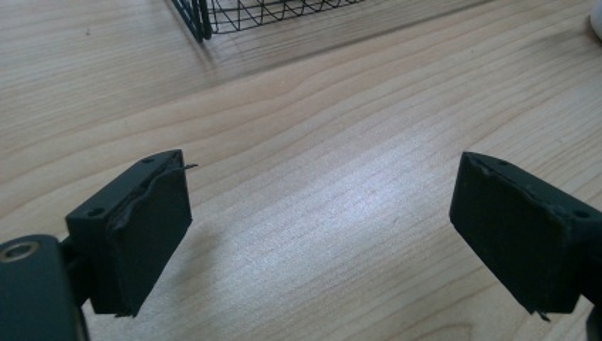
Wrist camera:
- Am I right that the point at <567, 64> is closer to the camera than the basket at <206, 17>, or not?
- no
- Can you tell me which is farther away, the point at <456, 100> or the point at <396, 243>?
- the point at <456, 100>
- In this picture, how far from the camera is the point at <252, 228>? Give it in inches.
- about 5 inches
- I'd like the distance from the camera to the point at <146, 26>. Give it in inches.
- about 7 inches
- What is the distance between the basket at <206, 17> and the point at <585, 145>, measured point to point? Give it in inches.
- about 8 inches
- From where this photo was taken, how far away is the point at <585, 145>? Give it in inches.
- about 6 inches
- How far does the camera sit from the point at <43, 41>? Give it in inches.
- about 6 inches
